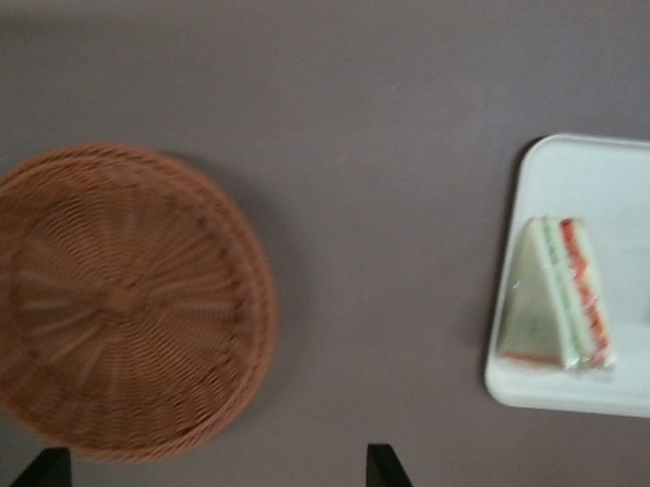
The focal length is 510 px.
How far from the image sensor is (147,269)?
1.555 feet

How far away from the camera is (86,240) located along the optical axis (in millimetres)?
466

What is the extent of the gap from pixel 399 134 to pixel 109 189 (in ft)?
0.890

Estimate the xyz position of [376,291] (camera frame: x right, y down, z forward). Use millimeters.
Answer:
(50, 47, 506)

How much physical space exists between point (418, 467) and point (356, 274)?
22.1cm

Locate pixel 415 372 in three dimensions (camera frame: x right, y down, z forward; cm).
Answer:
(9.0, 13.0, 52.4)

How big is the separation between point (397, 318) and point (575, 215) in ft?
0.632

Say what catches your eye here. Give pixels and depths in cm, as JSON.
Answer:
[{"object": "sandwich", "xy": [556, 298], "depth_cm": 43.9}, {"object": "tray", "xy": [640, 191], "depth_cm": 49.5}, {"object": "basket", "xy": [110, 298], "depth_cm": 48.0}]

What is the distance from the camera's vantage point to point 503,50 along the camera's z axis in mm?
469

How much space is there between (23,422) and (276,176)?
33.0 cm

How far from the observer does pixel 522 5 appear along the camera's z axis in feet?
1.517

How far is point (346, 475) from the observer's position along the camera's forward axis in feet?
1.779

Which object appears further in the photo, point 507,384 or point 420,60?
point 507,384

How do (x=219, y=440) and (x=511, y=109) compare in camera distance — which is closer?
(x=511, y=109)

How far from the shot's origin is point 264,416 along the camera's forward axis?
1.722 ft

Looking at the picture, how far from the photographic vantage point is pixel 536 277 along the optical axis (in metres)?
0.467

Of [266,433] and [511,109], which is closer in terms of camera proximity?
[511,109]

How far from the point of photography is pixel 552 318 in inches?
17.13
